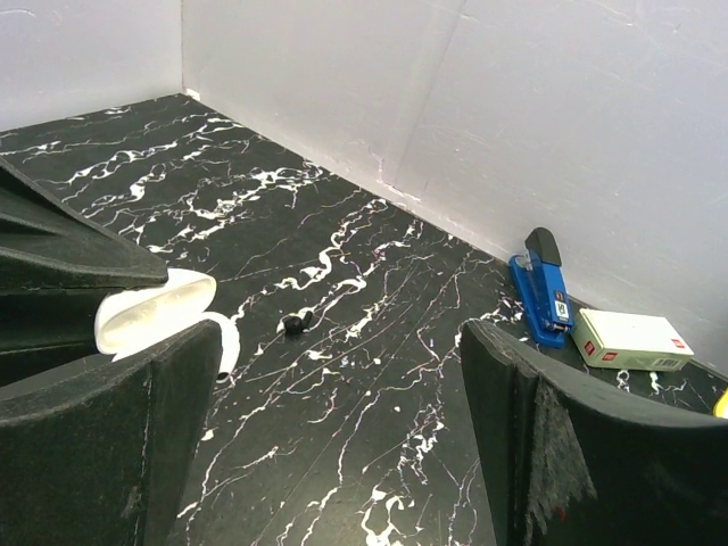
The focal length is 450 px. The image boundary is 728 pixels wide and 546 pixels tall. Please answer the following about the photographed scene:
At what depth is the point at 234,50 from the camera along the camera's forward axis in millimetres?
654

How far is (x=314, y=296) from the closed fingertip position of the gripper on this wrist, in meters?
0.293

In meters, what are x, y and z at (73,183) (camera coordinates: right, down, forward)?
(-0.310, -0.100, 0.471)

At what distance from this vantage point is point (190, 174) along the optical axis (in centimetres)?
54.2

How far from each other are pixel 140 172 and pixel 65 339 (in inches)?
16.71

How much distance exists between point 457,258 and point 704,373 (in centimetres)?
31.1

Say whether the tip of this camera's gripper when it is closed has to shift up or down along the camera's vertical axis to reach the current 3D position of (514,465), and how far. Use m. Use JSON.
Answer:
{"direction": "down", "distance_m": 0.026}

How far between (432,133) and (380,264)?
199 millimetres

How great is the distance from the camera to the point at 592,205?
1.732ft

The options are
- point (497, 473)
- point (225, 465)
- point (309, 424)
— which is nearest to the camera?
point (497, 473)

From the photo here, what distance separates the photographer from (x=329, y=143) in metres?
0.656

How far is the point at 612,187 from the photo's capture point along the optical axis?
50.8 centimetres

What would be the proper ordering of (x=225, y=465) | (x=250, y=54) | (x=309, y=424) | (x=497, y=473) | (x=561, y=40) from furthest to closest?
(x=250, y=54)
(x=561, y=40)
(x=309, y=424)
(x=225, y=465)
(x=497, y=473)

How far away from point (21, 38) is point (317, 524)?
0.605 meters

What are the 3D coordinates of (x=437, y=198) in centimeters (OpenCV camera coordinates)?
(10.0, -10.8, 61.7)

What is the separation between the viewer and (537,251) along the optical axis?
525 mm

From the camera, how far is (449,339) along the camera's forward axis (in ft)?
1.454

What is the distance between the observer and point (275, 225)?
51.0 cm

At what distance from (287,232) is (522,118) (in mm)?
303

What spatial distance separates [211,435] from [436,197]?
0.430 m

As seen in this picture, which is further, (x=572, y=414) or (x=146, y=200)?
(x=146, y=200)

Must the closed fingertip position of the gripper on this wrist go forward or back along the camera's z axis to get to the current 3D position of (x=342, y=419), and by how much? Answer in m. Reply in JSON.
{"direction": "forward", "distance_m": 0.197}

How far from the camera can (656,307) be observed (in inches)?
21.58

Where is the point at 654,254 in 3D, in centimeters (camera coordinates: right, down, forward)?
(34.0, -2.7, 52.0)

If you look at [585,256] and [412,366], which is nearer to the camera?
[412,366]

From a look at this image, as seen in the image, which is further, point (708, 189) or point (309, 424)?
point (708, 189)

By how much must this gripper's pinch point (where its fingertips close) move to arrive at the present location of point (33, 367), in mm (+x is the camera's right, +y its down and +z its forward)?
(-105, 14, 2)
